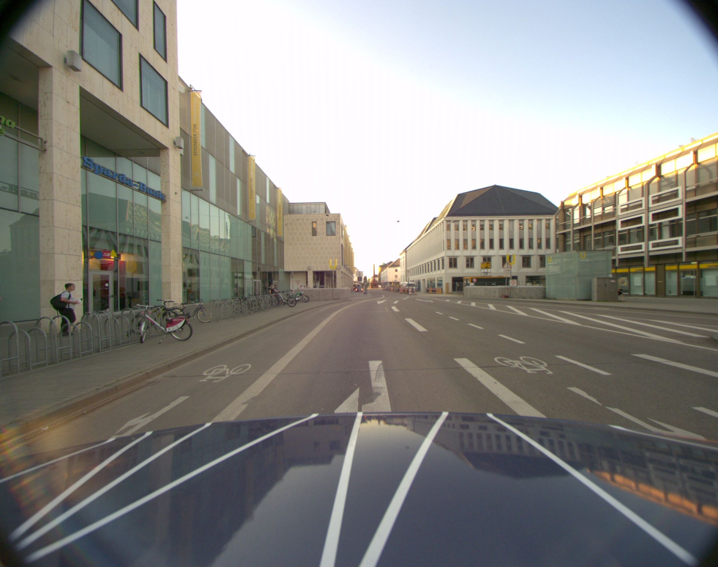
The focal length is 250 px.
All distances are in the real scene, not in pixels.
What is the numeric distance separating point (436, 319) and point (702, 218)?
2694cm

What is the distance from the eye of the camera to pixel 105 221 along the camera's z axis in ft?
44.3

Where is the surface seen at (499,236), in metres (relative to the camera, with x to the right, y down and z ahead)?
(23.79, -8.58, 43.24)

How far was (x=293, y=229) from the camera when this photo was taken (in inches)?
1718

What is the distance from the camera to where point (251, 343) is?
7.60m

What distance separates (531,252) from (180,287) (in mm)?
49253

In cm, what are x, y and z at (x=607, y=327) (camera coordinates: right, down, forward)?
(809, 134, 827)

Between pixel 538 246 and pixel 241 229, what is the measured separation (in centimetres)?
4634

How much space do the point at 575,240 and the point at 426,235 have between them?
1098 inches

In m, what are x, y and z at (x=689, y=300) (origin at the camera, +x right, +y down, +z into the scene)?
(26.10, 1.12, 19.98)

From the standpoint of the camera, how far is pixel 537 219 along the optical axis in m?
43.1

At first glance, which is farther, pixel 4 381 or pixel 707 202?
pixel 707 202

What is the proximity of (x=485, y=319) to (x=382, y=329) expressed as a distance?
15.1 ft

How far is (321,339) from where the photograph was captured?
7.74 m

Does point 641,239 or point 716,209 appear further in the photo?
point 641,239

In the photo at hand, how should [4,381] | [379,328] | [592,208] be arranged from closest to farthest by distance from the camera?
[4,381]
[379,328]
[592,208]

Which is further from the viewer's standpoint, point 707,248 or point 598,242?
point 598,242

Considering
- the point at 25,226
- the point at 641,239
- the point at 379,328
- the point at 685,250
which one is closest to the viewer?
the point at 379,328

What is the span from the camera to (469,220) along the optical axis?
43.4m

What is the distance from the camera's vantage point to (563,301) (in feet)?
65.3

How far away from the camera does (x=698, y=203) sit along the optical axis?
67.1 ft

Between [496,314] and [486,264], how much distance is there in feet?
95.2

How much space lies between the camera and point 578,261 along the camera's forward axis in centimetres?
2025
